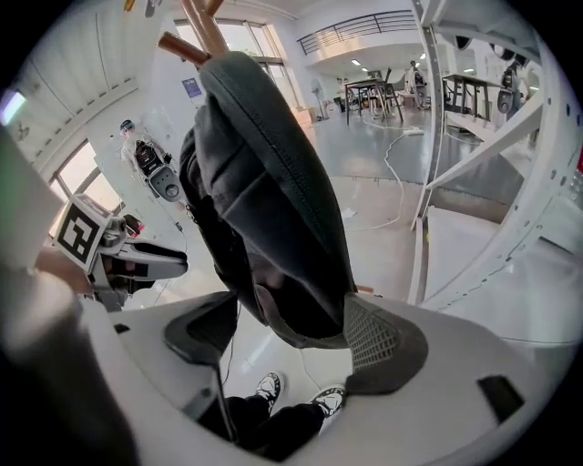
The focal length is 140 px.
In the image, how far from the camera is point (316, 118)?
12.930ft

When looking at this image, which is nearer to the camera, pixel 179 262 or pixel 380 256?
pixel 179 262

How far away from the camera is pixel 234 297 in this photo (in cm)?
7.7

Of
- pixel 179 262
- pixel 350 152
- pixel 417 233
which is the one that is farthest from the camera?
pixel 350 152

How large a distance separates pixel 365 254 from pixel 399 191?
1.352ft

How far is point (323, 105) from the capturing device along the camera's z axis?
3894mm

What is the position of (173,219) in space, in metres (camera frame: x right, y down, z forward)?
(-1.955, -0.147, 1.880)

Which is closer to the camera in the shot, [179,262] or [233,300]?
[233,300]

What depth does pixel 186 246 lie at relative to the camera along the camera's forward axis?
1481 millimetres

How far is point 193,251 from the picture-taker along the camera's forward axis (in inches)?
53.15

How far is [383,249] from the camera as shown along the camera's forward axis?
2.256 feet

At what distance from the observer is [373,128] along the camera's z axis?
1464 mm

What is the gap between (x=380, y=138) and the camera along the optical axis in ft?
3.717

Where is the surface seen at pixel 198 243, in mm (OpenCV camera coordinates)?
(-1081, 174, 1422)

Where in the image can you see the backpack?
(265, 200)

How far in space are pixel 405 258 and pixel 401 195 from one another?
360mm

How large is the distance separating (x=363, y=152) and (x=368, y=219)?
0.612 m

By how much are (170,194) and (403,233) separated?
7.042ft
